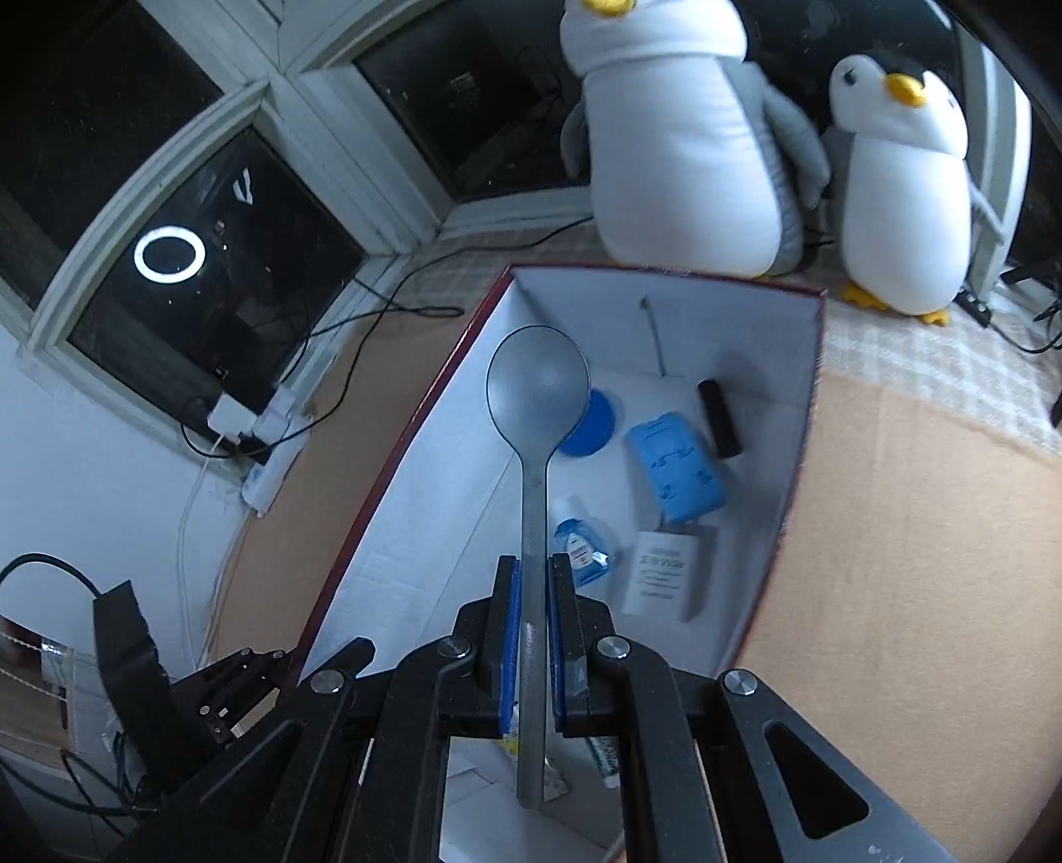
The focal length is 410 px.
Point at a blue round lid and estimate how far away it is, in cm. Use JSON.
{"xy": [595, 429], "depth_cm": 27.0}
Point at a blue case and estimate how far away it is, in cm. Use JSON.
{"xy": [687, 490], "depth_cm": 21.8}
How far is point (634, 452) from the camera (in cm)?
26.5
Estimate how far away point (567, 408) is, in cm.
13.1
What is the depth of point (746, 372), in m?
0.23
